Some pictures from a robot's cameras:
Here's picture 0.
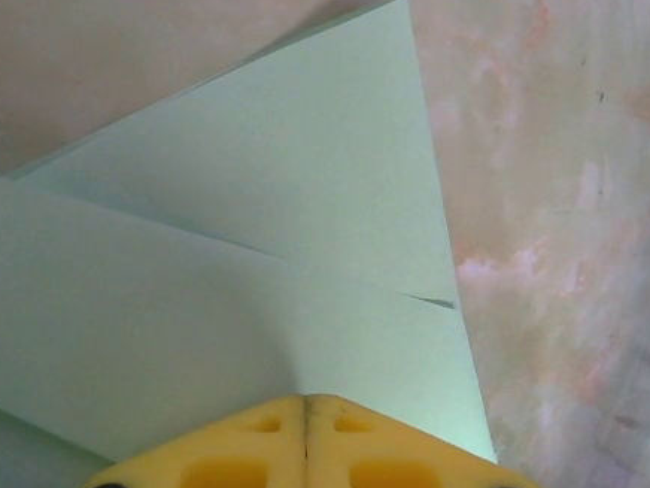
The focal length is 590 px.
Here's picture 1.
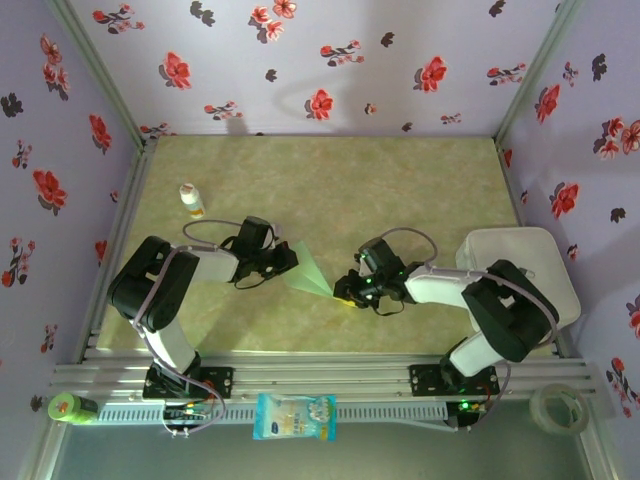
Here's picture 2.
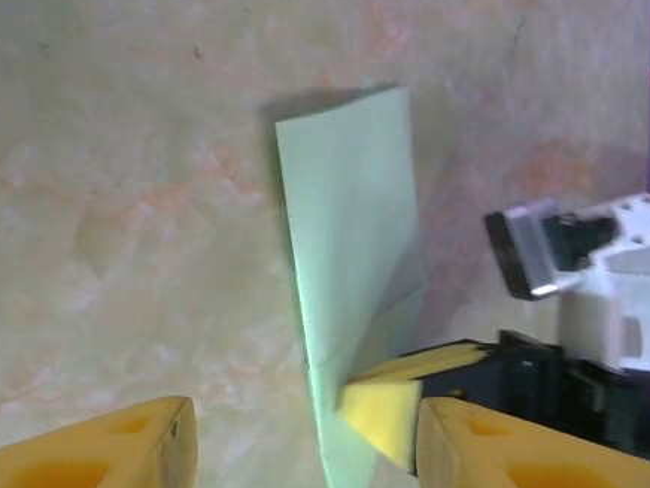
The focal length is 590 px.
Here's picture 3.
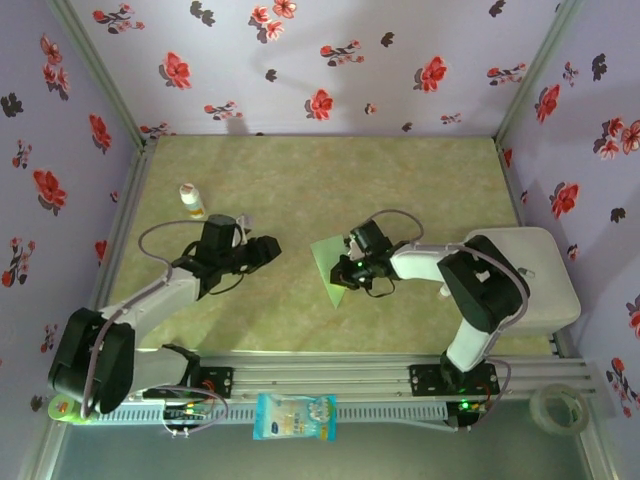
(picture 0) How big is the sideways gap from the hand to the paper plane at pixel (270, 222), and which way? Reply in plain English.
Just about 0.2 in to the left.
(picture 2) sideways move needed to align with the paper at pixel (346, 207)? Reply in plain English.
Around 0.7 in to the right.
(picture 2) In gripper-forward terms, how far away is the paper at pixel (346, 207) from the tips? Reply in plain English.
About 6.3 in along the axis.
